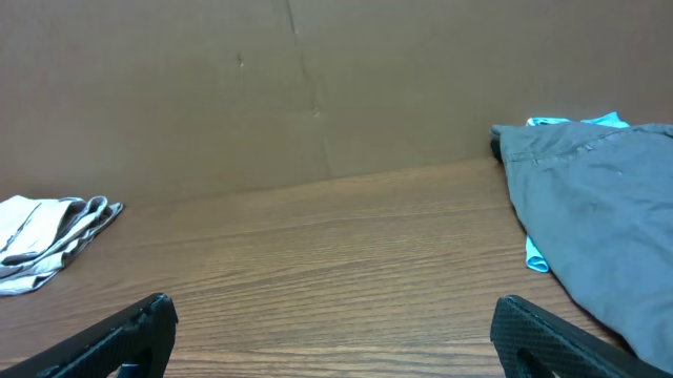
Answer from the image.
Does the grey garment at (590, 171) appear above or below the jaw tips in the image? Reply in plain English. In the image, the grey garment at (590, 171) is above the jaw tips.
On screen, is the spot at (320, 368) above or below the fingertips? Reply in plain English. The spot at (320, 368) appears below the fingertips in the image.
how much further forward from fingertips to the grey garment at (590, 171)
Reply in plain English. Around 30.1 centimeters to go.
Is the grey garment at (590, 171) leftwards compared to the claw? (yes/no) No.
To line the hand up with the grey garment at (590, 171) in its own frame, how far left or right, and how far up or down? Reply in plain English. It's 30.2 centimeters to the right and 7.7 centimeters down in the gripper's frame.
